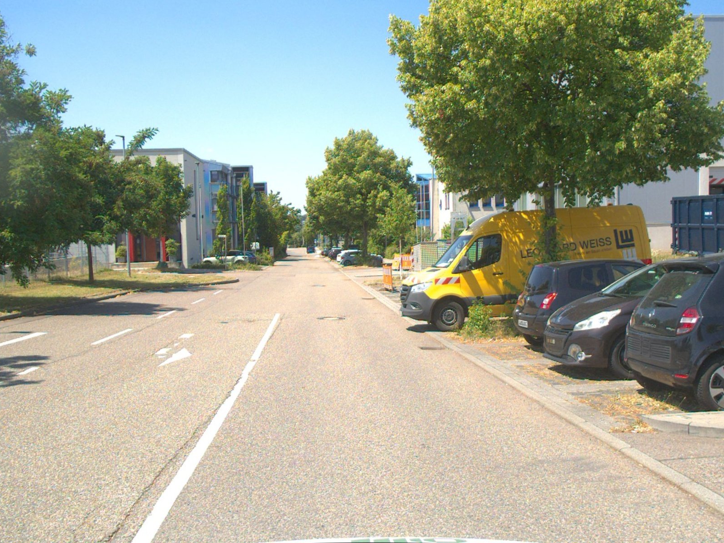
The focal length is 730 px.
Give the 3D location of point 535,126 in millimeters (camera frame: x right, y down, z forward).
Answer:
(3106, -2489, 13052)

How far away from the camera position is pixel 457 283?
16.5m

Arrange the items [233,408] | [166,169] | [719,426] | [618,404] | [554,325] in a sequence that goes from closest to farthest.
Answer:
1. [719,426]
2. [618,404]
3. [233,408]
4. [554,325]
5. [166,169]

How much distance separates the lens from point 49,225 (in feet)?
67.8

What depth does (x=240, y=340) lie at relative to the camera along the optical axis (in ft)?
50.9

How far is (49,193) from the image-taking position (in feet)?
66.3

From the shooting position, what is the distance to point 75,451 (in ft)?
21.2

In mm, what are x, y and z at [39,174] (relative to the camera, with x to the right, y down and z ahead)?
(-8925, -2556, 20290)

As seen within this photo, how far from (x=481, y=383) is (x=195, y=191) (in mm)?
61839

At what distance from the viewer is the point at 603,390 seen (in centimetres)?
875

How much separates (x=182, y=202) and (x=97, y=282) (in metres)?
19.1

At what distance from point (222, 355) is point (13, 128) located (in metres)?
14.0

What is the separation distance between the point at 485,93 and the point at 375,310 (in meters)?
11.4

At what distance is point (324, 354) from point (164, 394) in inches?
166

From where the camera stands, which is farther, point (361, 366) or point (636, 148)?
point (636, 148)

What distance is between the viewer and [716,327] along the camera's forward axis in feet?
23.3

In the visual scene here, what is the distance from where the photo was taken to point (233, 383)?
33.1ft

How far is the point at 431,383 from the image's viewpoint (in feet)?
32.5

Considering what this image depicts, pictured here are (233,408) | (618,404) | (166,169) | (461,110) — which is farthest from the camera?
(166,169)

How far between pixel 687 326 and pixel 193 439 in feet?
16.0

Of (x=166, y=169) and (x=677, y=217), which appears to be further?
(x=166, y=169)

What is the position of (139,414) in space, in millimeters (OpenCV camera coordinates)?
(-2438, 1490, 8040)

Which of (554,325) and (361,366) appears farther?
(361,366)
